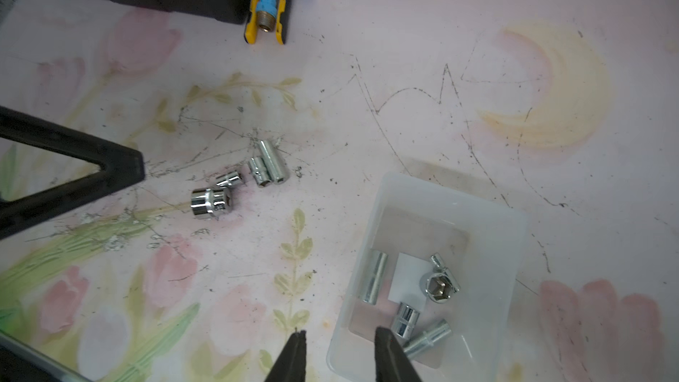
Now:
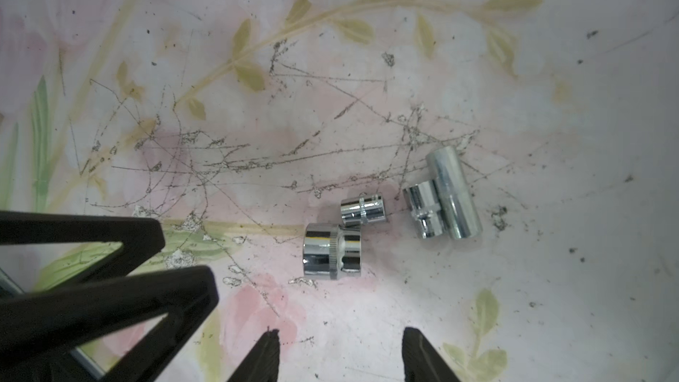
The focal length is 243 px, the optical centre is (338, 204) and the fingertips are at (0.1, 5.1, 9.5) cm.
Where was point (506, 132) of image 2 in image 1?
[295, 133]
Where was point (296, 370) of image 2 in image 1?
[197, 291]
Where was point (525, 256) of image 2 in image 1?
[312, 187]
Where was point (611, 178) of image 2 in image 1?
[340, 145]
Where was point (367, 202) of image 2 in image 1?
[229, 174]
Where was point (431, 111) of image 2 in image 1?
[262, 129]
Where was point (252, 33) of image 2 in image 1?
[168, 104]
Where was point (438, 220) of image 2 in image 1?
[265, 174]
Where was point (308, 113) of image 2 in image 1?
[200, 139]
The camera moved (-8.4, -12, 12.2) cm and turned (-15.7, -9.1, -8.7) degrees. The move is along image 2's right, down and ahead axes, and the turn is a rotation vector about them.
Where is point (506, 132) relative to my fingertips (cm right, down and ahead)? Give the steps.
Same point in image 1: (295, 133)
Lens distortion: small
Without the rotation = (295, 133) rotated by (15.7, 9.1, 8.7) degrees = (349, 50)
Shift in x = 349 - 506 = -157 px
Pixels from centre = 349 - 338 = 11 px
Depth = (focal length * move right - pixels from centre * move ahead) / shift = (243 * (-8.4) - 11 * 12.2) / (-157) = (-2041.2 - 134.2) / (-157) = -2175.4 / (-157) = 13.9 cm
Right of the camera ~ 9.7 cm
Down from the camera ~ -3.8 cm
Offset = (right, down, depth) - fingertips = (9.7, -3.8, 13.9) - (0.1, 5.1, 9.5) = (9.6, -8.9, 4.4) cm
Between the fingers? no
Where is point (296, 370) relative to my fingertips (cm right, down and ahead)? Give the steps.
Same point in image 1: (197, 291)
Lens distortion: small
Without the rotation = (197, 291) rotated by (15.7, 9.1, 8.7) degrees = (244, 201)
Shift in y = 201 - 370 = -169 px
Pixels from centre = 201 - 204 = -3 px
Depth = (focal length * move down - pixels from centre * move ahead) / shift = (243 * (-12) - (-3) * 12.2) / (-169) = (-2916 - (-36.6)) / (-169) = -2879.4 / (-169) = 17.0 cm
Right of the camera ~ -2.9 cm
Down from the camera ~ 10.8 cm
Offset = (right, down, depth) - fingertips = (-2.9, 10.8, 17.0) - (0.1, 5.1, 9.5) = (-3.0, 5.7, 7.5) cm
Between the fingers? no
